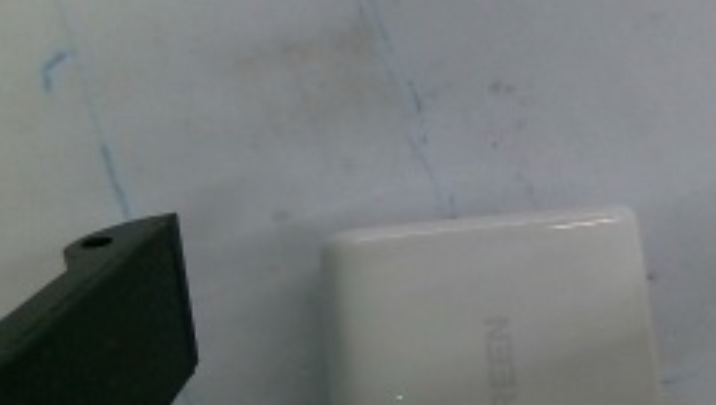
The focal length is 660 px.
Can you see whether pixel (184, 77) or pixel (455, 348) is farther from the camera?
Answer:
That would be pixel (184, 77).
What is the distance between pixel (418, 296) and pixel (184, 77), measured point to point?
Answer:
The distance is about 5.9cm.
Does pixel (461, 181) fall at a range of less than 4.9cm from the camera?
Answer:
no
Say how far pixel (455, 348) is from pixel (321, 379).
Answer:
Estimated: 2.4cm.
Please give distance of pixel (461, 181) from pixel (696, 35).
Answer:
It comes to 5.4cm.
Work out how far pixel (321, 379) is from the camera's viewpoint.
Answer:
11.2cm.
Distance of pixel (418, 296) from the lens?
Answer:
It's roughly 10.7cm from the lens.
